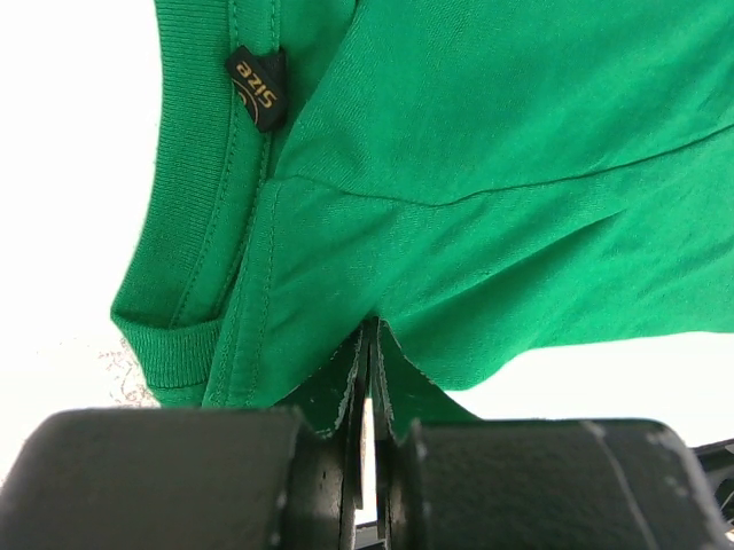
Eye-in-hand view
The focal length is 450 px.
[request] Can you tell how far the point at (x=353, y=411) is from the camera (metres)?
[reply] 0.077 m
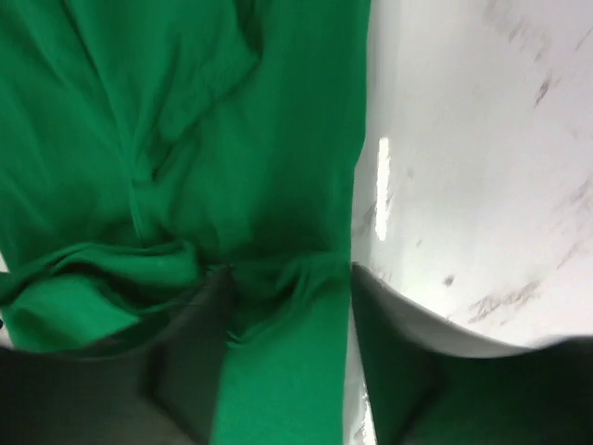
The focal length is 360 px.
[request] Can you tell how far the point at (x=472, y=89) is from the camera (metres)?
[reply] 0.156 m
